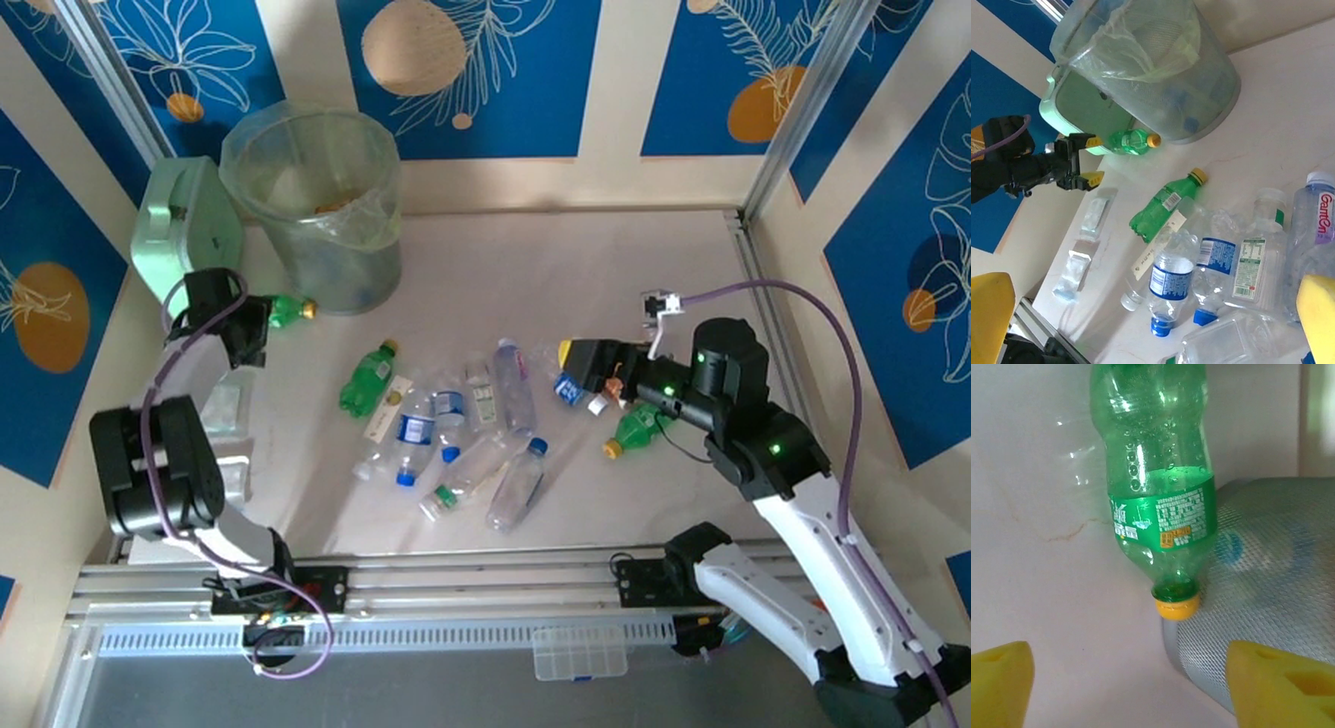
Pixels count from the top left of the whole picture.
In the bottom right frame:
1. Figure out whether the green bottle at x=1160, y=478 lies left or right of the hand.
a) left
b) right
b
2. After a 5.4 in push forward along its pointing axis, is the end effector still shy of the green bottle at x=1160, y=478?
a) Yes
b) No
b
